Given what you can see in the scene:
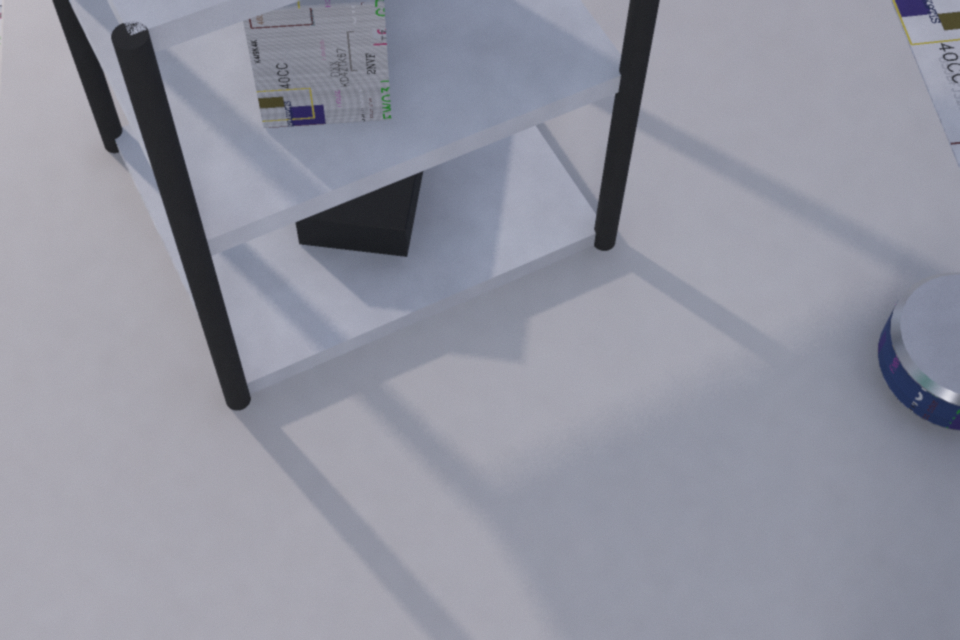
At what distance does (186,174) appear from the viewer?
1.843 feet

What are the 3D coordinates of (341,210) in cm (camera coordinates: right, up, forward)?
(-7.7, 6.1, 75.5)

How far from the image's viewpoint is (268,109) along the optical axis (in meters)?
0.632

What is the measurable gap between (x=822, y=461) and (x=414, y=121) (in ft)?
0.936

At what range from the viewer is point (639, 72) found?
2.161 ft

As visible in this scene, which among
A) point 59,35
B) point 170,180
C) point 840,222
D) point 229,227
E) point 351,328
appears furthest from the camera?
point 59,35

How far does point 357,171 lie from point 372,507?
0.183m

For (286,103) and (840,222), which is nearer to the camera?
(286,103)

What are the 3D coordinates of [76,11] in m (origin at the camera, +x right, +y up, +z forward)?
(-0.204, 0.156, 0.684)

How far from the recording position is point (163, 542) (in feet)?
2.284

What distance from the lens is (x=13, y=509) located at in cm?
70.4

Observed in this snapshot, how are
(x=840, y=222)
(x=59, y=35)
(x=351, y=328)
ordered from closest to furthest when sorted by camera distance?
(x=351, y=328)
(x=840, y=222)
(x=59, y=35)

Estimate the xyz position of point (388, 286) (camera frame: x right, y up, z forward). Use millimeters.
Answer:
(-52, 19, 763)

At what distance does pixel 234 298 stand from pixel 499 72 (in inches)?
8.07

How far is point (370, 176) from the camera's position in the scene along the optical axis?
63.3 cm

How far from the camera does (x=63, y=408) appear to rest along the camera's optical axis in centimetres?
73.4

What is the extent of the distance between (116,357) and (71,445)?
2.22 inches

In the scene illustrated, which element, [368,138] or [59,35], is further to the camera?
[59,35]

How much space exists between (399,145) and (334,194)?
0.130ft

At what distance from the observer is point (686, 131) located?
0.839 meters

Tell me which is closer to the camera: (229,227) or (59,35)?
(229,227)

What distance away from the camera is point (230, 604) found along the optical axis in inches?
26.77

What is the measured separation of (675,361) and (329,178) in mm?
236
